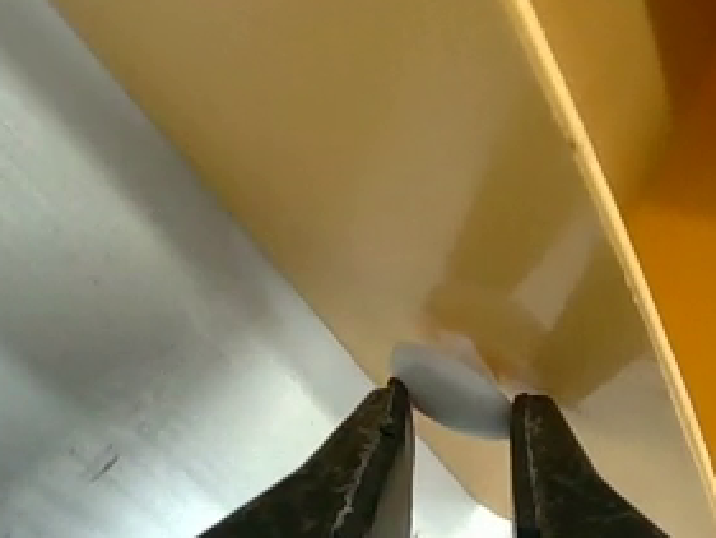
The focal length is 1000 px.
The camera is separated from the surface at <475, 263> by 4.6 in.
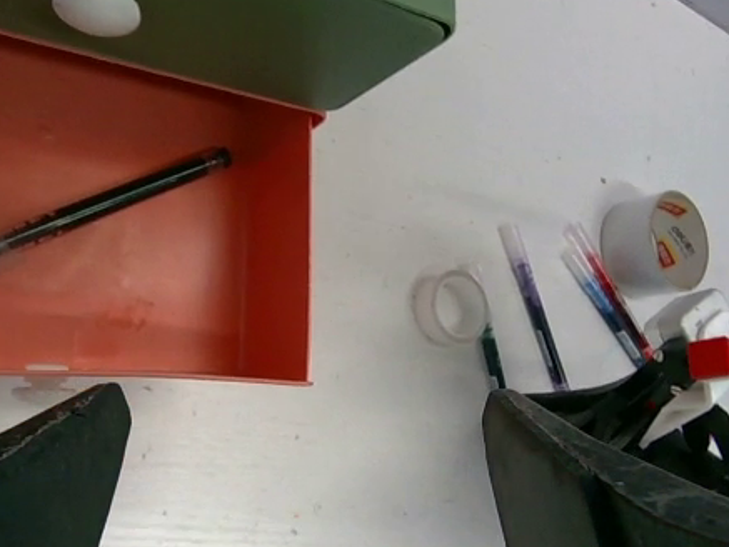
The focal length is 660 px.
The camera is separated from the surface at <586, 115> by 22.8 in.
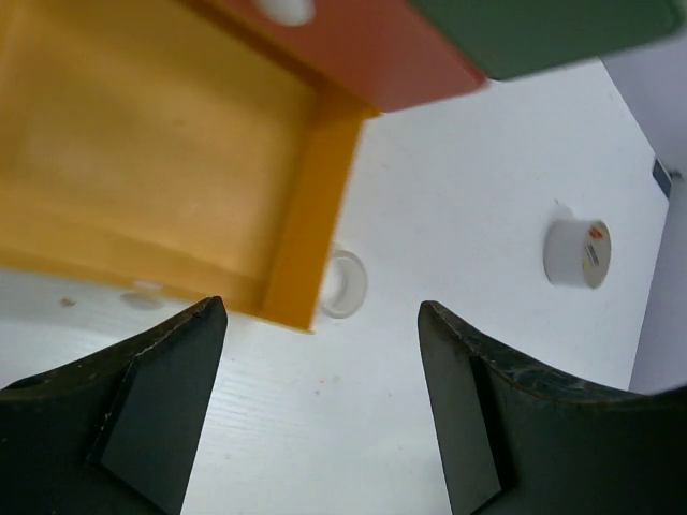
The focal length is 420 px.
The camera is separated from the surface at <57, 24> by 8.4 in.
